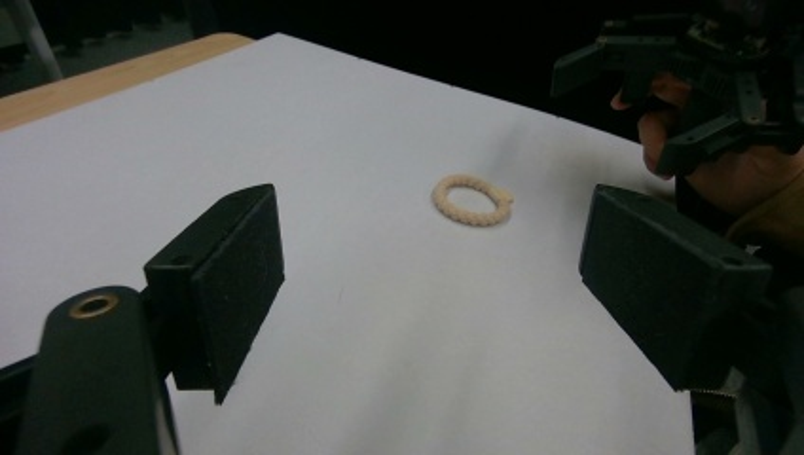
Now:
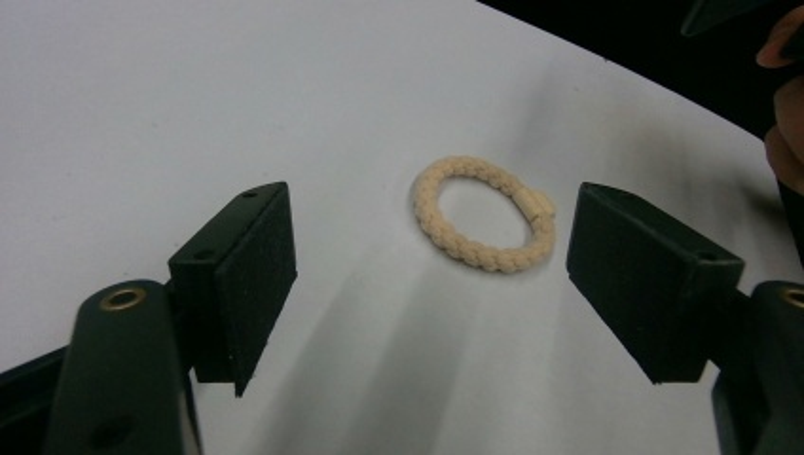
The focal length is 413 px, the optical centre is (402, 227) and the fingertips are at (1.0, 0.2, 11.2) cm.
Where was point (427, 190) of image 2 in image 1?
[441, 192]
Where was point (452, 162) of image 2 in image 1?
[452, 177]
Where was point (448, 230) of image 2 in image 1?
[451, 207]
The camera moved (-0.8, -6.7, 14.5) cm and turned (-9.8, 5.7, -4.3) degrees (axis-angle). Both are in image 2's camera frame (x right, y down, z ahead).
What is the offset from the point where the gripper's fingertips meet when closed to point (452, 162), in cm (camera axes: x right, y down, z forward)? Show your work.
Match in image 1: (452, 177)
Lens distortion: small
With the camera's turn undone = (452, 177) rotated by (9.8, -5.7, 4.3) degrees = (418, 106)
Parallax in y = 106 - 162 = -56 px
Pixels from centre = 106 - 227 = -121 px
Depth = (focal length × move down - pixels from centre × move ahead) / parallax = (413 × (-6.7) - (-121) × 14.5) / (-56) = (-2767.1 - (-1754.5)) / (-56) = -1012.6 / (-56) = 18.1 cm
Right of the camera = (x - centre x) × depth / focal length = (452 - 402) × 18.1 / 413 = 2.2 cm
Down from the camera = (y - centre y) × depth / focal length = (162 - 227) × 18.1 / 413 = -2.8 cm
From the fingertips = (right, down, depth) - fingertips = (2.2, -2.8, 18.1) - (1.0, 0.2, 11.2) = (1.2, -3.0, 6.9) cm
Between the fingers? no
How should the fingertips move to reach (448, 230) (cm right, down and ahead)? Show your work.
Match in image 1: (451, 207)
Lens distortion: small
With the camera's turn undone = (451, 207) rotated by (9.8, -5.7, 4.3) degrees = (414, 138)
Parallax in y = 138 - 230 = -92 px
Pixels from centre = 138 - 227 = -89 px
Depth = (focal length × move down - pixels from centre × move ahead) / parallax = (413 × (-6.7) - (-89) × 14.5) / (-92) = (-2767.1 - (-1290.5)) / (-92) = -1476.6 / (-92) = 16.1 cm
Right of the camera = (x - centre x) × depth / focal length = (448 - 402) × 16.1 / 413 = 1.8 cm
Down from the camera = (y - centre y) × depth / focal length = (230 - 227) × 16.1 / 413 = 0.1 cm
From the fingertips = (right, down, depth) - fingertips = (1.8, 0.1, 16.1) - (1.0, 0.2, 11.2) = (0.8, -0.1, 4.9) cm
Between the fingers? no
